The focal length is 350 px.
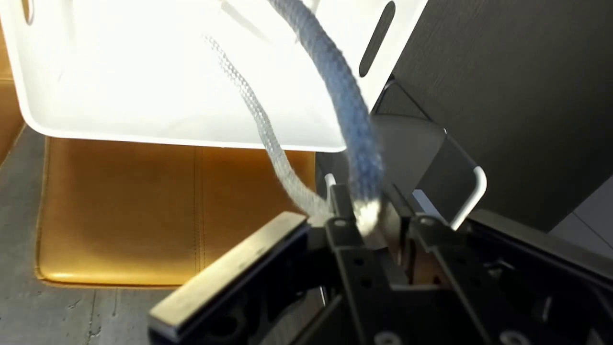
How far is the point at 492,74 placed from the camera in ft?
5.859

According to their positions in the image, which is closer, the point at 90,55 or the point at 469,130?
the point at 90,55

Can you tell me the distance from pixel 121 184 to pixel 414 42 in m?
1.429

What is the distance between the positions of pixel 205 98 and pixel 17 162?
0.263m

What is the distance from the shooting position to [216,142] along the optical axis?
1.380 feet

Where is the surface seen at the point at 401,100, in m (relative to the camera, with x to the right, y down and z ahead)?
(0.462, -0.350, 1.703)

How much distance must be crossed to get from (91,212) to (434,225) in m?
0.427

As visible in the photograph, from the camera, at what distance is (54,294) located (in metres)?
0.455

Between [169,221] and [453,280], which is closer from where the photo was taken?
[453,280]

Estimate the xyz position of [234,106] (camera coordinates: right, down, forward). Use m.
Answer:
(-0.104, -0.096, 0.509)

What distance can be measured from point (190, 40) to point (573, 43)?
2.091m

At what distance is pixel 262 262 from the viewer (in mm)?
104

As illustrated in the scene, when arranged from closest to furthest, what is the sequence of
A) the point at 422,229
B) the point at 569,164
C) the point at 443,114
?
the point at 422,229 → the point at 443,114 → the point at 569,164

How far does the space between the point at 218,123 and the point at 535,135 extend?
7.740ft

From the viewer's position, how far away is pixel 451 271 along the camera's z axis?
0.307ft

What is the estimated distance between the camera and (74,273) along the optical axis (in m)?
0.378

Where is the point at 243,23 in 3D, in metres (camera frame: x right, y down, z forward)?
(-0.088, -0.207, 0.489)

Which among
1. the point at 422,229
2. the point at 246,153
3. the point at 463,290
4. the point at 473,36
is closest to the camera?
the point at 463,290

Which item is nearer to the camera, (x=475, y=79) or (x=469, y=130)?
(x=475, y=79)

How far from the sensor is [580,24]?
1749 millimetres

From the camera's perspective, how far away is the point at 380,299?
0.084 m

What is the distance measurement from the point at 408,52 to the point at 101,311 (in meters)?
1.512

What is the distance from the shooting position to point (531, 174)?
8.212ft
